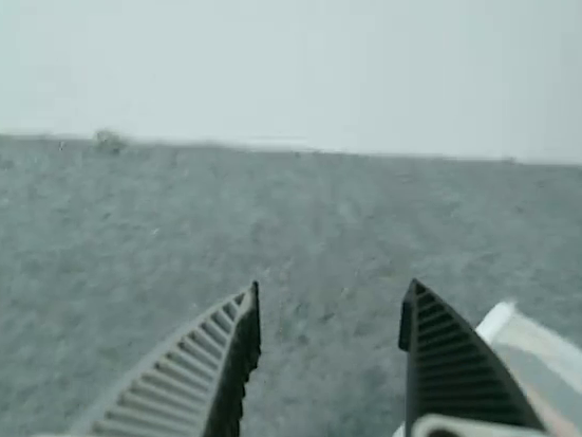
Give me the range from the camera to the surface at <141, 18>. Measure in millimetres. No need to be exact.
Answer: Roughly 431 millimetres.
How far into the scene is the surface at <495, 108>, counting from the camera, in millimetres? No need to be exact.
Answer: 425 millimetres or so.
quick check: the surface at <355, 42> or the surface at <289, 421> closer to cam?
Answer: The surface at <289, 421> is closer to the camera.
Is the surface at <359, 89> nearer to the camera than the surface at <120, 428>, or the other way round?
Answer: The surface at <120, 428>, by the look of it.
